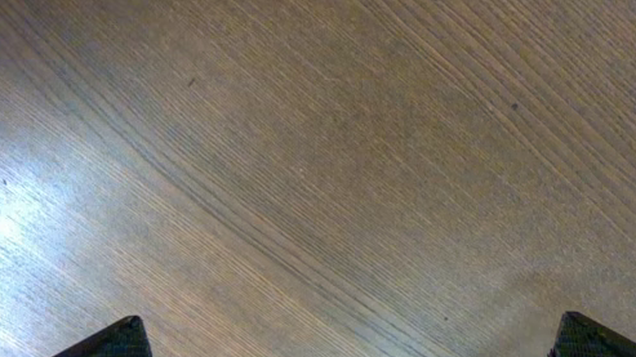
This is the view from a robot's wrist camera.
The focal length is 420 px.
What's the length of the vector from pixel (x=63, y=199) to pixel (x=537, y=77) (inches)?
12in
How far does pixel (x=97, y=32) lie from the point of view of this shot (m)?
0.27m
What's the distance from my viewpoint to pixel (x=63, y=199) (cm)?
30cm
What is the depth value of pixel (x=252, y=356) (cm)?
30cm
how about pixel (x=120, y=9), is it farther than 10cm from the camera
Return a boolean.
true
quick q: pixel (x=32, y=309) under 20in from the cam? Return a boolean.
true
